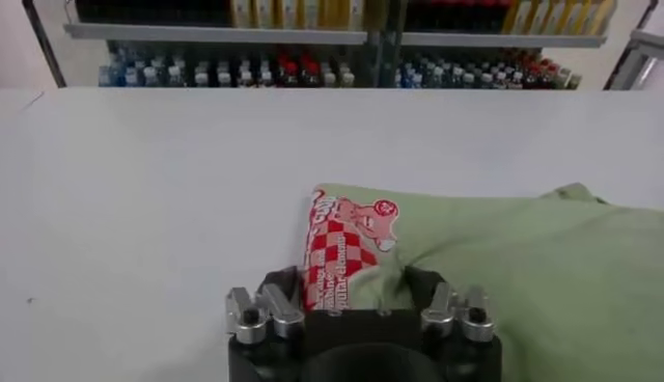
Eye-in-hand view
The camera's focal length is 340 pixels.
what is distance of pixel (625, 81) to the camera Approximately 48.9in.
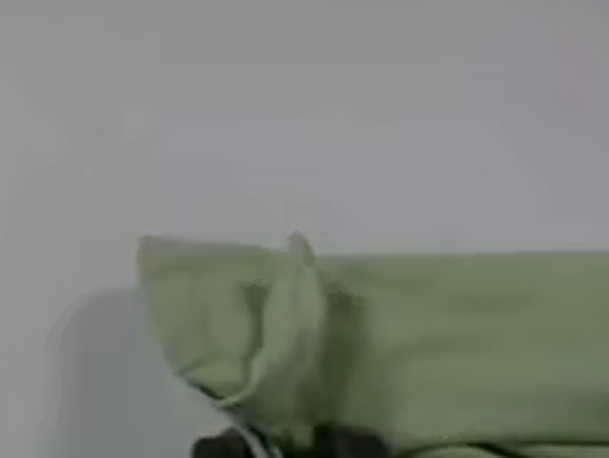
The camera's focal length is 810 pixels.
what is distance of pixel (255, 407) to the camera Approximately 10.4in.
